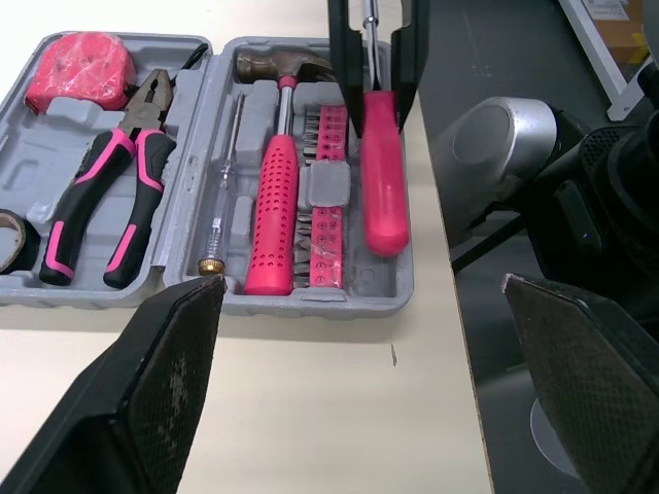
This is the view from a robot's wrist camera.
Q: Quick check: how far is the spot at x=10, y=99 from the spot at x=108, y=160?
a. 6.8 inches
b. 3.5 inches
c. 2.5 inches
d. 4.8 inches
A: b.
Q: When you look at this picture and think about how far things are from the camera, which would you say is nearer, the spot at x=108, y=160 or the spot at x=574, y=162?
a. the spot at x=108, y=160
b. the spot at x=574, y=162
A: a.
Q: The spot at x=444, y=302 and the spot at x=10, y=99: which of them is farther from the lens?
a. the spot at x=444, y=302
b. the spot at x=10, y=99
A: b.
